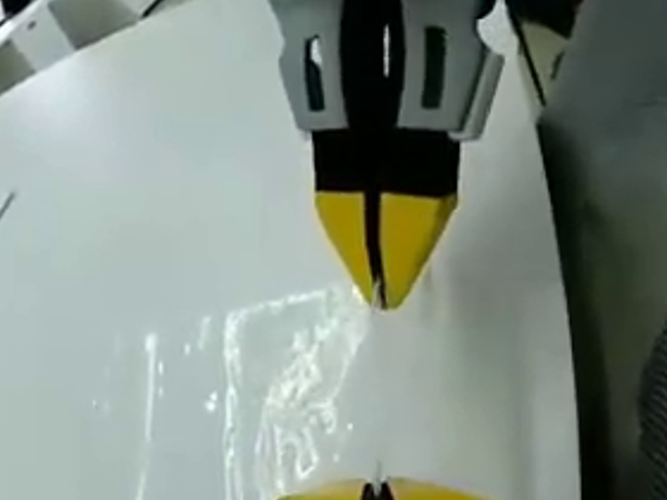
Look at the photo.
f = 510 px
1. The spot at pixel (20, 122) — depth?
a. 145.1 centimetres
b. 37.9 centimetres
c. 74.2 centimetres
c
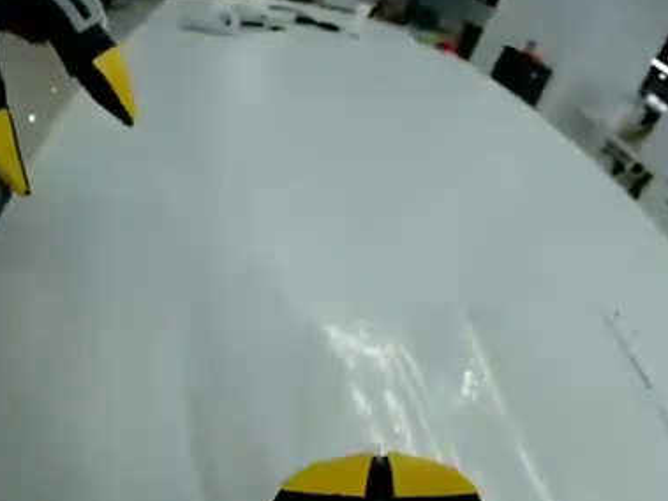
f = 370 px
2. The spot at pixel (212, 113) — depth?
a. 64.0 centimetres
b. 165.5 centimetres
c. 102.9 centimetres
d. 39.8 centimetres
d
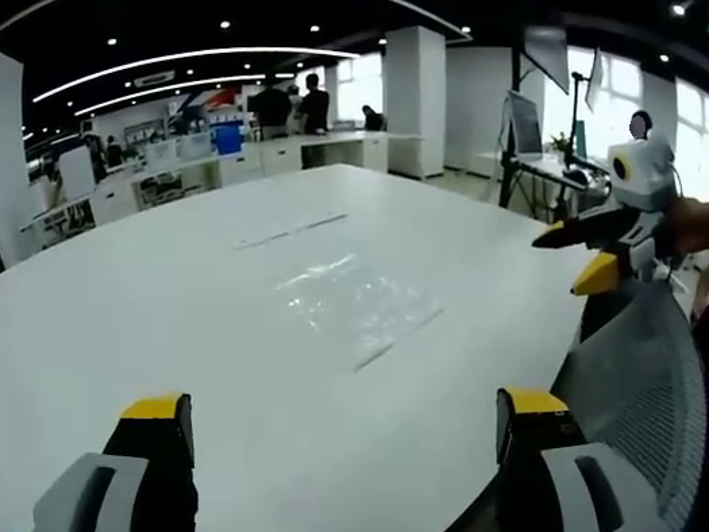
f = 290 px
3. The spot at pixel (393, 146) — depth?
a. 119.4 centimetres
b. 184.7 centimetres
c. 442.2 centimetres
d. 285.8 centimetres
c
